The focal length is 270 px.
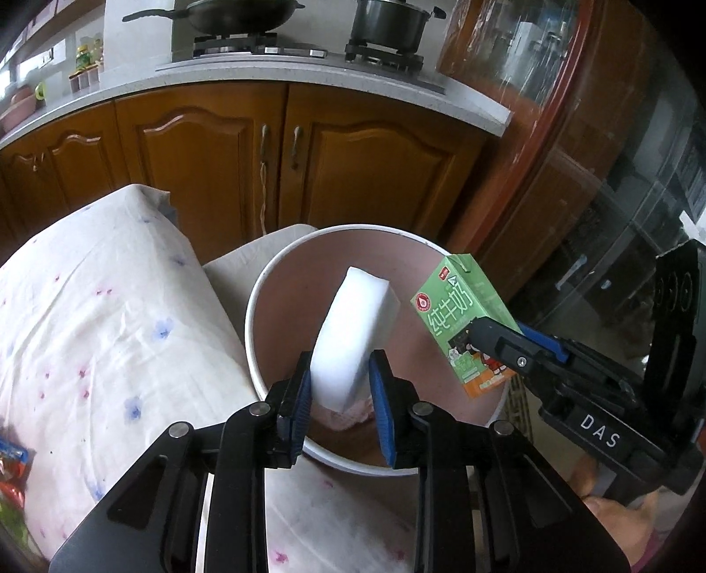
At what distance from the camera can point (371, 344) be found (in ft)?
0.337

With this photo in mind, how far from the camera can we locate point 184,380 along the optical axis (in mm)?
149

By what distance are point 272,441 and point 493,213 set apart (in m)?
0.646

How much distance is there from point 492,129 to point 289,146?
0.446 meters

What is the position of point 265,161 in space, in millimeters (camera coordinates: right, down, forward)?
(-169, -292, 555)

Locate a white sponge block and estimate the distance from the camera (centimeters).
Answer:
(353, 335), 9.9 centimeters

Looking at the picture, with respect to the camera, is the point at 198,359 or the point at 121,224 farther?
the point at 121,224

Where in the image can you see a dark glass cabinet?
[596, 154]

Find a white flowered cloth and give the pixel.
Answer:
[97, 318]

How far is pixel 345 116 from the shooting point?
478 millimetres

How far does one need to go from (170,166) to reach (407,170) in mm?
584

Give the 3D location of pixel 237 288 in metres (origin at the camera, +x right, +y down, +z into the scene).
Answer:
(-0.177, -0.003, 0.447)

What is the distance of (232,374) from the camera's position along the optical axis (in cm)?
16.2

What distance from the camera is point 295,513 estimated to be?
0.114 m

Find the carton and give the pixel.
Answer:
(463, 322)

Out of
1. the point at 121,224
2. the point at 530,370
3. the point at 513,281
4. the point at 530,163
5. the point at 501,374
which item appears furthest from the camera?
the point at 513,281

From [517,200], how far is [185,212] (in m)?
0.835

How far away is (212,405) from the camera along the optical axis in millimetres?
144

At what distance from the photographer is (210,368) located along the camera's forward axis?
0.520 feet

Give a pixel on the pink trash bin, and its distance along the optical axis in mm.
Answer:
[283, 265], 200 mm

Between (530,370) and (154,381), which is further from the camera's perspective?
(154,381)

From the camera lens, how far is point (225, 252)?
0.783 metres
